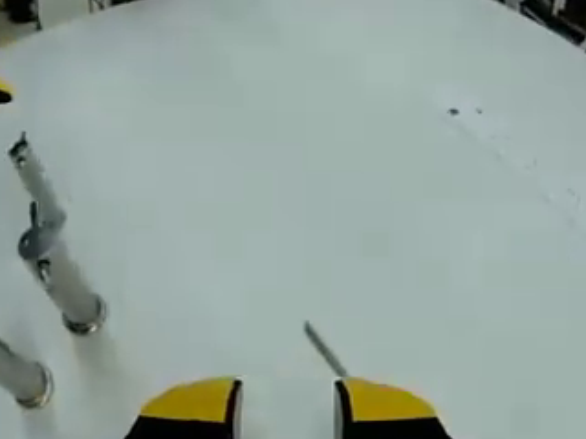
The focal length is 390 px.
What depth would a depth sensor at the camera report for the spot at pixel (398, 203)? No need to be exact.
The depth is 0.26 metres.
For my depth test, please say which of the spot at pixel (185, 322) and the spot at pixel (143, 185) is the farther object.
The spot at pixel (143, 185) is deeper.
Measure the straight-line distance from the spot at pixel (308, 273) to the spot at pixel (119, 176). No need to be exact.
It comes to 0.15 metres.
